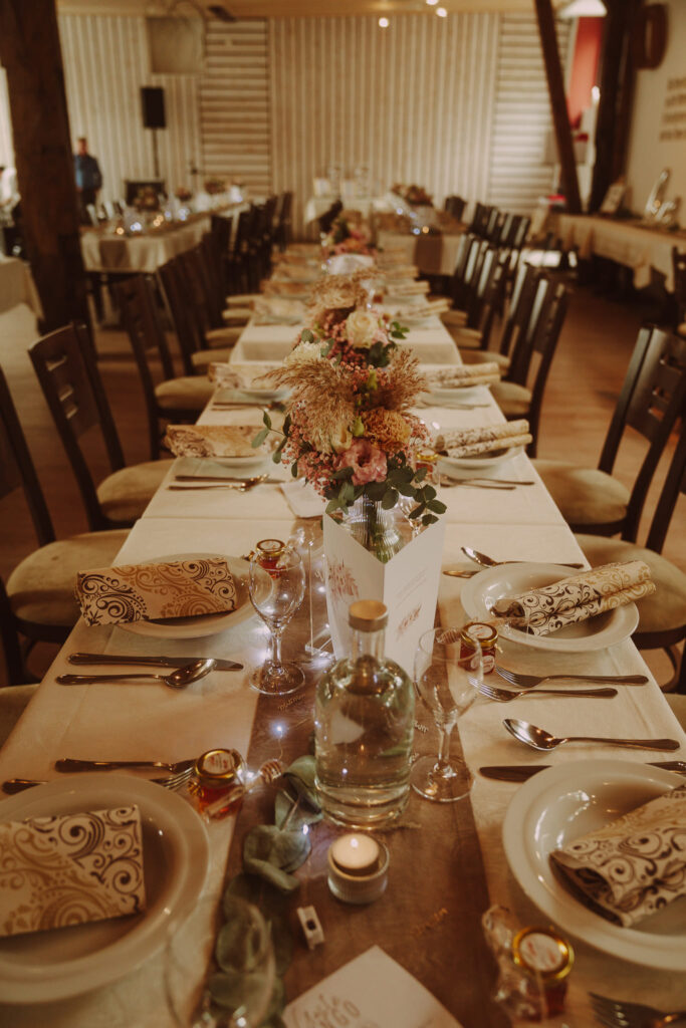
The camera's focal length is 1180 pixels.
I'm curious how long the white dinner plate located at (532, 580) is. Use m.
~0.22 m
What gripper opening do I need for the rolled napkin located at (578, 597)? Use m.
~0.06 m
Which is larger when measured along its greatest length, the small decorative bottle located at (365, 728) or the wine glass located at (446, 707)?
the small decorative bottle
would the small decorative bottle located at (365, 728) be more than 0.062 m across
True or false?
true
How long is the rolled napkin located at (578, 597), as best you can tell? Use m.
~0.20 m
